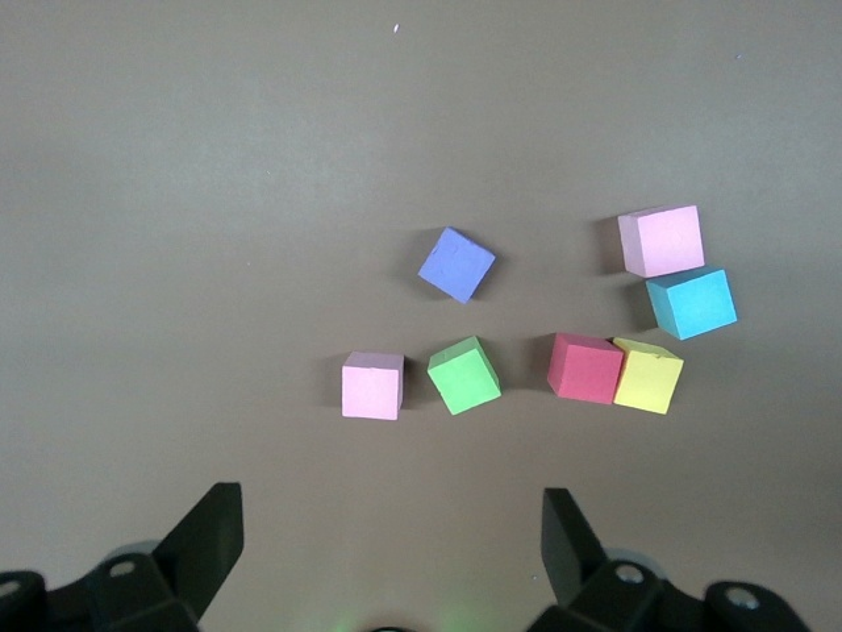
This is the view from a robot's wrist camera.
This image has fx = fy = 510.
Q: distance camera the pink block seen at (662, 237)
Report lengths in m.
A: 0.515 meters
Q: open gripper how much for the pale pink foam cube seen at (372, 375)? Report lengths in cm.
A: 6.6 centimeters
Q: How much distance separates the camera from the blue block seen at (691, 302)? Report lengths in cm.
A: 52.7 centimeters
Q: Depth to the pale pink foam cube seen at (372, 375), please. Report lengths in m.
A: 0.561 meters
